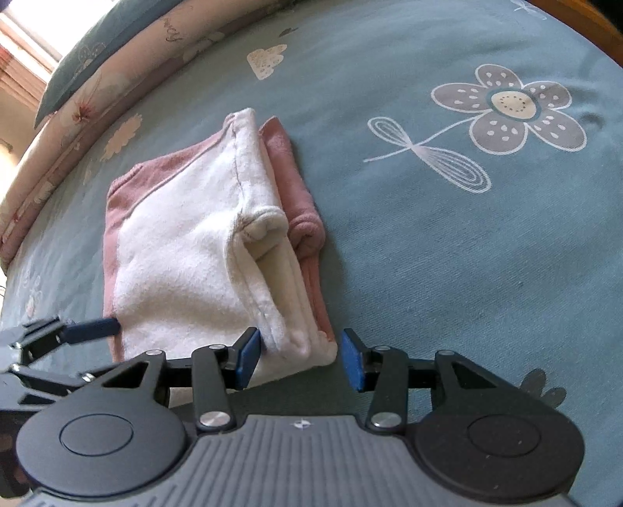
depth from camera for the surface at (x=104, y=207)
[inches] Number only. 16.1
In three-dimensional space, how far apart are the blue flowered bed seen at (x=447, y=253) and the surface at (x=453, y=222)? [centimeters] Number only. 2.4
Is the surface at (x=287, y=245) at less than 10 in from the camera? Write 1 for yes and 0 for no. 1
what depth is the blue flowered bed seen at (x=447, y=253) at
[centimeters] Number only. 17.2
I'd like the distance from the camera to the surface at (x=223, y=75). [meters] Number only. 0.413
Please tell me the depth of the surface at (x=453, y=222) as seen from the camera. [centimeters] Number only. 17.7
